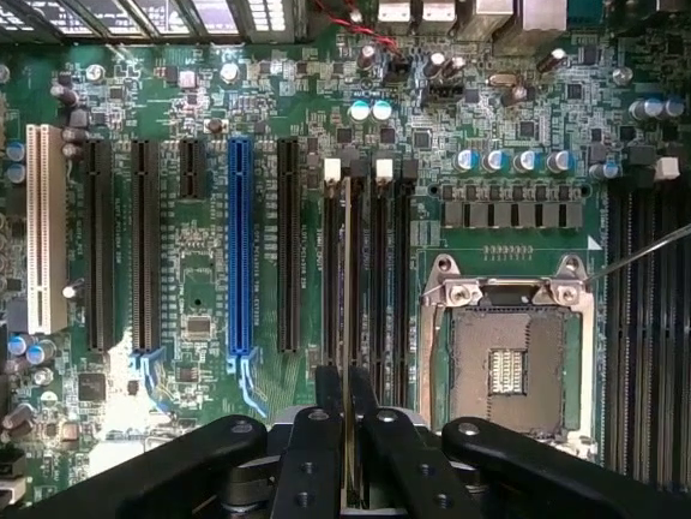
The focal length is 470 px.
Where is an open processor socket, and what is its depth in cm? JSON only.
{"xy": [512, 362], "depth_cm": 20.6}
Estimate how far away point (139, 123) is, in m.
0.21
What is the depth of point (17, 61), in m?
0.20
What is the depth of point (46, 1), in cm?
17.0
